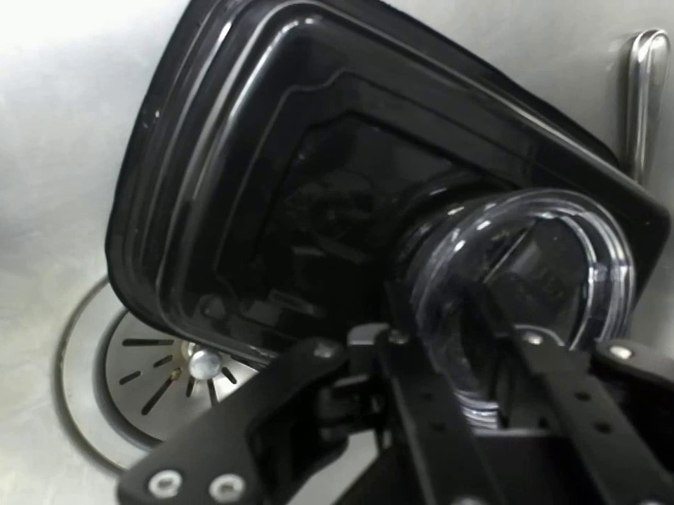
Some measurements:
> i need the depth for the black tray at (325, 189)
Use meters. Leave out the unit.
0.166
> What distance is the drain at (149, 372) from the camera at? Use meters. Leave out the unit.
0.219
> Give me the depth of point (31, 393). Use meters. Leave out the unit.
0.199
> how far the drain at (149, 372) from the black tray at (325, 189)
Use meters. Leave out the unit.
0.116
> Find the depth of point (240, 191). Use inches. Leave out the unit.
6.2
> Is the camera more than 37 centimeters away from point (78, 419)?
No
